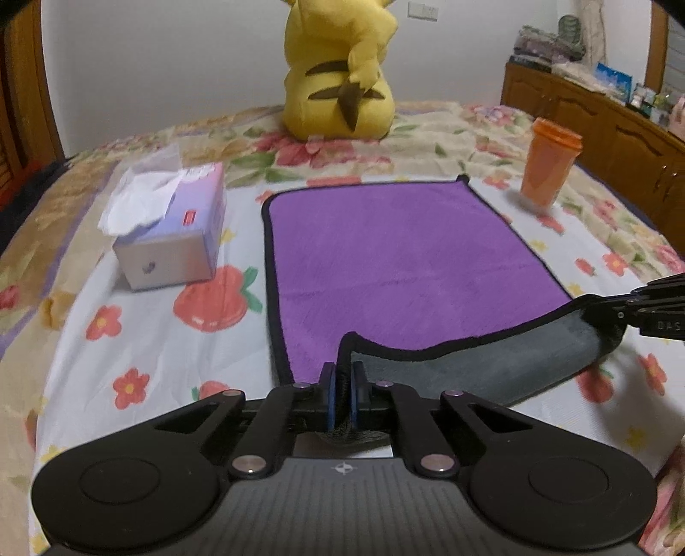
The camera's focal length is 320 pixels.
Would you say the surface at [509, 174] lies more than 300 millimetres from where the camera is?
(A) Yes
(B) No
A
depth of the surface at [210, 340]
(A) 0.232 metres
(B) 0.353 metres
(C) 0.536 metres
A
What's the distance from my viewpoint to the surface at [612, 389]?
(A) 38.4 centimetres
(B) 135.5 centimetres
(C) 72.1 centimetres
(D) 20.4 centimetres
D
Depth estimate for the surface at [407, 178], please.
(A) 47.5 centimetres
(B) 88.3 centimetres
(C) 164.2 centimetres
A
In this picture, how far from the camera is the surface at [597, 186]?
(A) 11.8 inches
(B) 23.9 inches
B
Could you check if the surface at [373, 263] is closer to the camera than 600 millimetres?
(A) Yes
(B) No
A
